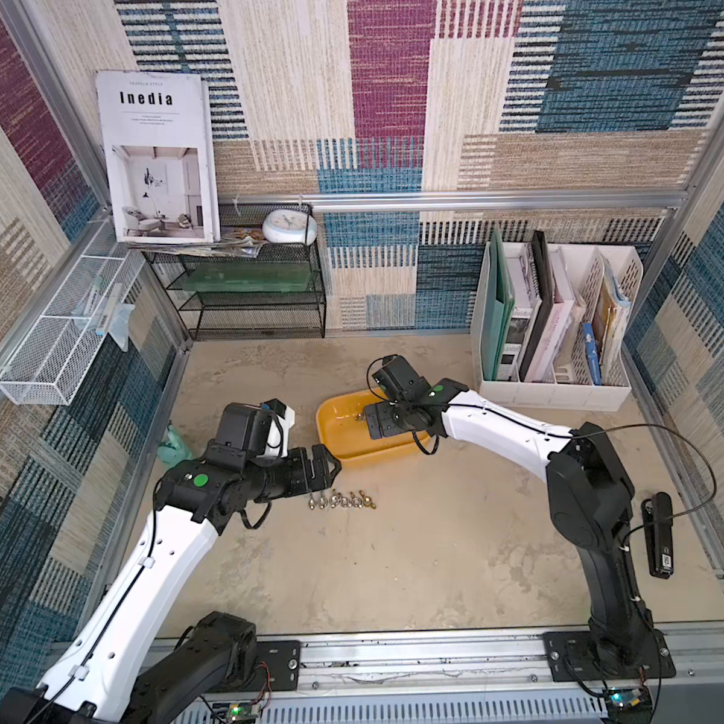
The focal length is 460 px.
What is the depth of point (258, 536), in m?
0.894
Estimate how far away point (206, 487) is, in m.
0.501
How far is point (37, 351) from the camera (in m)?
0.708
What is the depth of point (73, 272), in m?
0.793
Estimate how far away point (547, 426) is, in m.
0.578
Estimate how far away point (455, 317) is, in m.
1.251
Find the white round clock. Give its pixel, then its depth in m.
(279, 224), 0.918 m
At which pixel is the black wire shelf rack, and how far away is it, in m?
(214, 286), 0.951 m
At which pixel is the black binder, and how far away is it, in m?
(538, 239), 0.972 m
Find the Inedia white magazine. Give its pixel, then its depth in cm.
(164, 187), 80.0 cm
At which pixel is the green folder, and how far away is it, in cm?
(499, 312), 85.6 cm
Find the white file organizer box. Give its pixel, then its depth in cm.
(560, 321), 95.8 cm
